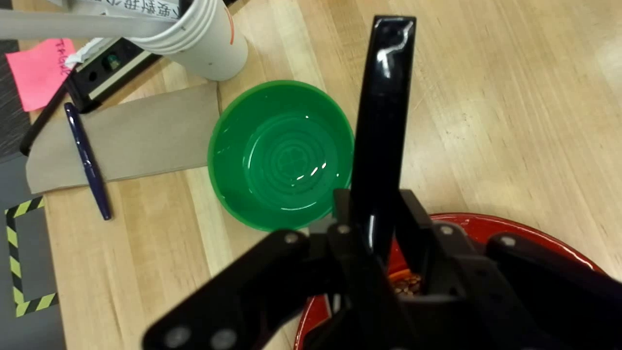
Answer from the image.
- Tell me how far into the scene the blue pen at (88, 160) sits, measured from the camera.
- approximately 37.0 centimeters
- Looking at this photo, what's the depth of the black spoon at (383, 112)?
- approximately 15.1 centimeters
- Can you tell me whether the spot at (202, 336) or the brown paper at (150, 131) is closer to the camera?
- the spot at (202, 336)
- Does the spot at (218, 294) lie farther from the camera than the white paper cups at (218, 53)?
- no
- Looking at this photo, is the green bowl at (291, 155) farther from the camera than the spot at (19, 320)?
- no
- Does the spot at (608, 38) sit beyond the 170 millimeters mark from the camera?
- yes
